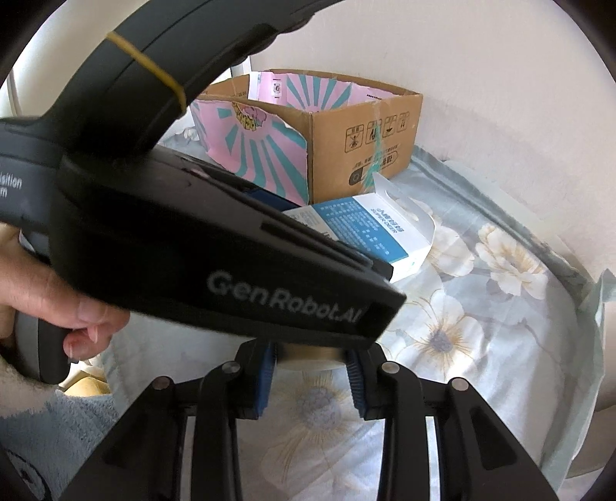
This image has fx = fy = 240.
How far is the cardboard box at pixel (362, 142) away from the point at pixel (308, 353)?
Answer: 162 mm
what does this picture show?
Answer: a hand holding a black gripper device over a table with a floral cloth and some boxes on it.
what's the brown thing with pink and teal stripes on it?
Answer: an open cardboard box
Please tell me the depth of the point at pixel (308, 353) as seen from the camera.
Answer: 93 mm
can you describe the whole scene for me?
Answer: a black handheld gripper fills much of the view, with its two jaws pointing over a table covered in a pale blue-grey flowery cloth. behind it there's an open cardboard box with a pink and teal pattern and a smaller blue and white box. a hand grips the device on the left, and a plain pale wall is in the background.
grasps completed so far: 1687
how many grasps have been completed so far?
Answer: 1687 grasps
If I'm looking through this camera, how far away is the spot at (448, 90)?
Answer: 165 mm
